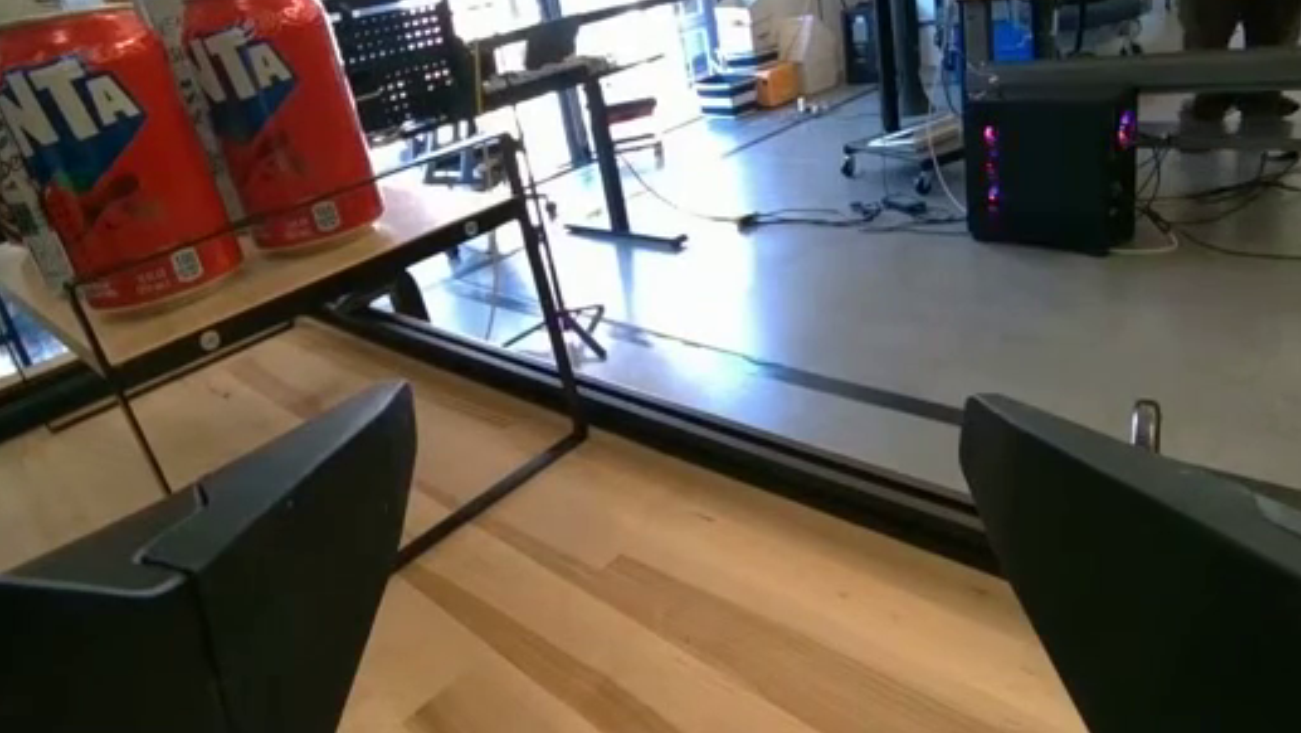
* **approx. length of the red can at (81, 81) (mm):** 117
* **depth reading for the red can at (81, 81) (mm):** 311
